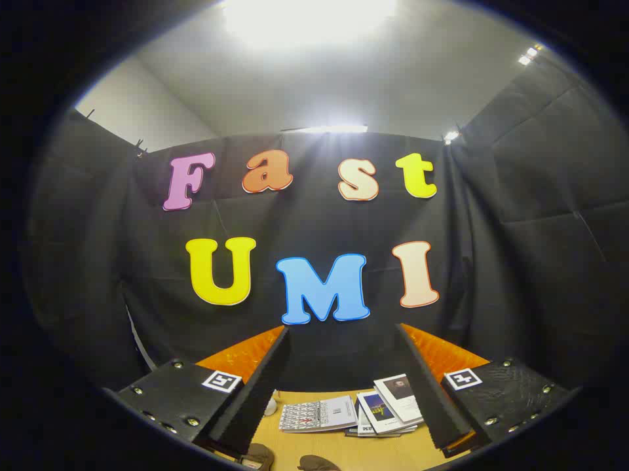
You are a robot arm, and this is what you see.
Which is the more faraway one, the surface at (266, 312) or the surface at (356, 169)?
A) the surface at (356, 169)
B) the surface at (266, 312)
A)
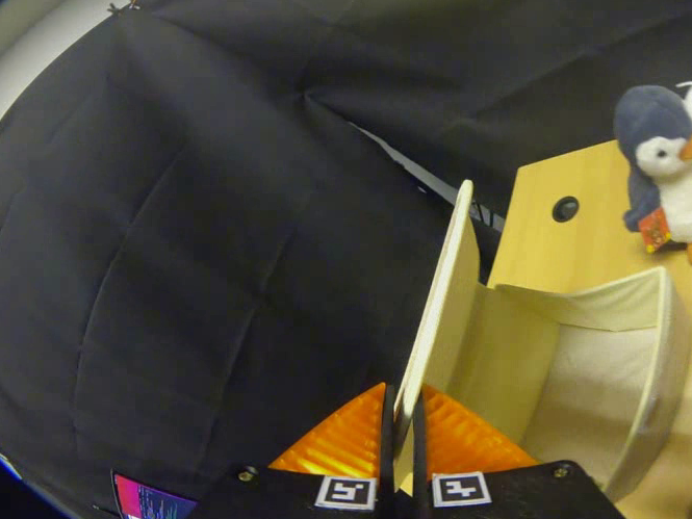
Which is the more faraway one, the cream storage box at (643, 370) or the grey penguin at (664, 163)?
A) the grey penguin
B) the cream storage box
B)
